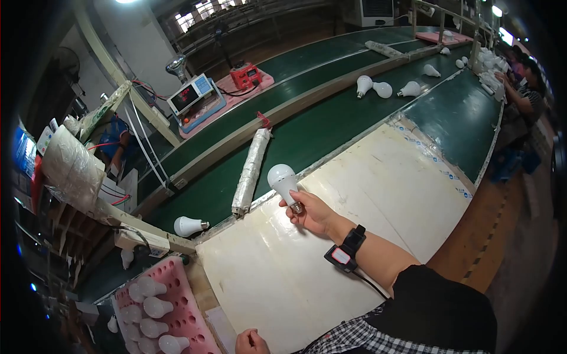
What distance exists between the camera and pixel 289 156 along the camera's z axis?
22.59 inches

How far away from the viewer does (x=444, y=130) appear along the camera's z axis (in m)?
0.480

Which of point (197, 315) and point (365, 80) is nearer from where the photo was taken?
point (197, 315)

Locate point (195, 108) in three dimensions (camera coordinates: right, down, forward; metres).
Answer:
(-0.507, -0.371, 0.827)

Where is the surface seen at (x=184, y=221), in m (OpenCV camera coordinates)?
(-0.322, 0.133, 0.474)

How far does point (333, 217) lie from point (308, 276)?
150 millimetres

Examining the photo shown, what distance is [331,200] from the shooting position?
0.464 m

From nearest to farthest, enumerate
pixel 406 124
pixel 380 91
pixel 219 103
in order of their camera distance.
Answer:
pixel 406 124 → pixel 380 91 → pixel 219 103

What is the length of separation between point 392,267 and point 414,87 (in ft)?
2.296

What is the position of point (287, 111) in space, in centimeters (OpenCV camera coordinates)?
(-0.9, -23.5, 61.7)

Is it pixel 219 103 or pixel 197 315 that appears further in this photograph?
pixel 219 103

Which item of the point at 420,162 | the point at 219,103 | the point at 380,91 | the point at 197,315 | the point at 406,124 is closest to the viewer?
the point at 197,315

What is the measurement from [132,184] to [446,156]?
137.6 cm

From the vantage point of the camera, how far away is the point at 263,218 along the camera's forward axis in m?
0.481

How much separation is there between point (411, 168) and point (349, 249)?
0.309 metres

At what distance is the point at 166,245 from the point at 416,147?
2.457 feet

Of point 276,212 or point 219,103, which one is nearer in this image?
point 276,212

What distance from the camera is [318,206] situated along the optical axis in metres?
0.380

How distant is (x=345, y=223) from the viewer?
1.194 feet

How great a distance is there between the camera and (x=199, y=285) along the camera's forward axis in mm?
408

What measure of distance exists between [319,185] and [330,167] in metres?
0.064

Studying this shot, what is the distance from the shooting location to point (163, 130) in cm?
67.0

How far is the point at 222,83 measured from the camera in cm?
90.6
